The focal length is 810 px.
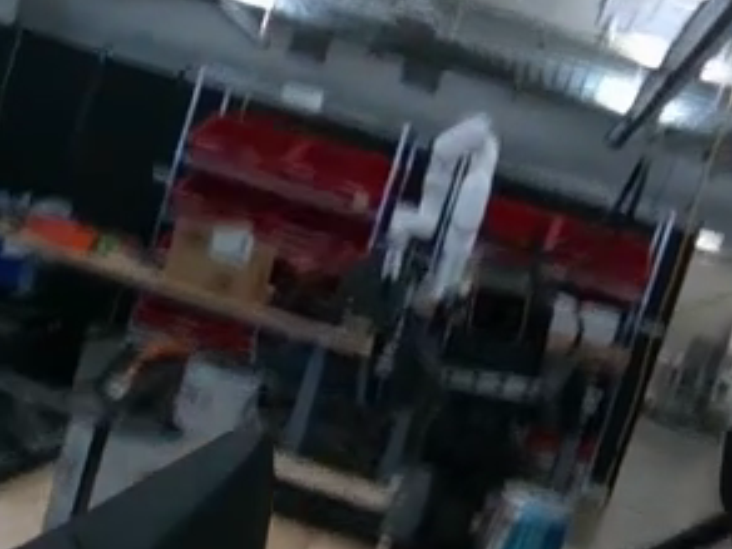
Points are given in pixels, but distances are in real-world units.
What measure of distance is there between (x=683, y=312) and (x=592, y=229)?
735 millimetres

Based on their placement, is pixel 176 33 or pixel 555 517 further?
pixel 176 33

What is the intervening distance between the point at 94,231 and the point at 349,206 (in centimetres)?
159.2

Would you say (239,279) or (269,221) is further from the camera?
(269,221)

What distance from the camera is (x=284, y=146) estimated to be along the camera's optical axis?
15.299ft

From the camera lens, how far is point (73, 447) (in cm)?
34.3

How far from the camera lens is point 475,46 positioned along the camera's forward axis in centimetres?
483.2

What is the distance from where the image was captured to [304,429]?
10.964ft

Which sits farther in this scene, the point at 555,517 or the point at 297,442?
the point at 297,442

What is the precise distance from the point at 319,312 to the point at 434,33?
2.366m

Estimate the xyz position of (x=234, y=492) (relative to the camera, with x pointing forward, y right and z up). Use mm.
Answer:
(88, -14, -24)

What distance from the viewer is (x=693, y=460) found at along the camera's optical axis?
14.571 ft

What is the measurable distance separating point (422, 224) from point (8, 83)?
9.418 feet

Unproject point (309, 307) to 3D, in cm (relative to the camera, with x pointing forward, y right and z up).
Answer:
(327.0, -21.7, -13.4)

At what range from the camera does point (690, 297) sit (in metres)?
4.538

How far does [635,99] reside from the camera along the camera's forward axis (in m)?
4.745

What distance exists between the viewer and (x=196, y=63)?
4996mm

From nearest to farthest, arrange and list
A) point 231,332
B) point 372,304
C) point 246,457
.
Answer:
point 246,457 < point 372,304 < point 231,332

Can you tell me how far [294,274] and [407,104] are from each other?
1.951 meters

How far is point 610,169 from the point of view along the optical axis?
480.8 cm

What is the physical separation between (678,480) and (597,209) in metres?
1.605

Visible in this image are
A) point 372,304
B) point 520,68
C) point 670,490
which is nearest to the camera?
point 372,304

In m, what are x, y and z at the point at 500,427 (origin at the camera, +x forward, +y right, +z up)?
(0.731, 0.124, -0.141)
